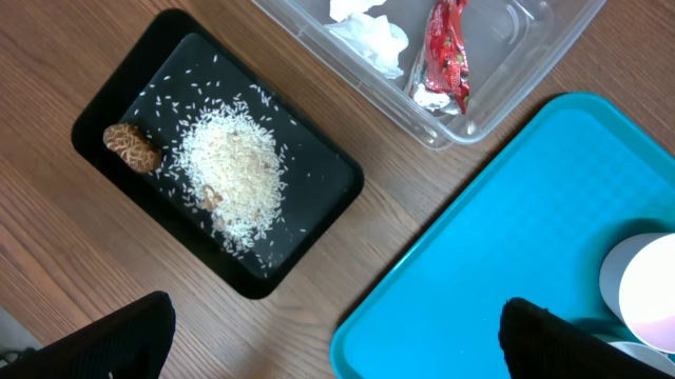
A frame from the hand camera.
Query: Give the 3D distance separating pixel x=102, y=101 and pixel x=406, y=203. Use m. Round it. Format: JSON
Result: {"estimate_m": 0.34}
Query: Camera-to-pixel x=102, y=101 range? Use m. Round it. Format: JSON
Result: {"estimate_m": 0.36}
Query: If you measured straight from pixel x=648, y=48 to pixel x=481, y=78 with a ruler, what would you get? Use m. Round it. Format: JSON
Result: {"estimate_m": 0.17}
Query: how far away is pixel x=468, y=134 from pixel x=652, y=87
Use m. Round it. Format: JSON
Result: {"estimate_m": 0.20}
Query: I'm checking: pixel x=648, y=48 further than 0.2 m from the camera? Format: JSON
Result: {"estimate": true}
Query: Please tell me the depth of pixel x=481, y=78 as seen from the camera. Use m. Round it. Format: JSON
Result: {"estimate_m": 0.37}
Query: distance from camera to pixel x=339, y=292? Use m. Round it. Format: JSON
Result: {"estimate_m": 0.39}
Query: In this photo, does pixel x=406, y=203 lie less than 0.19 m from the point the shot was taken from? Format: JSON
Result: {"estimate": false}
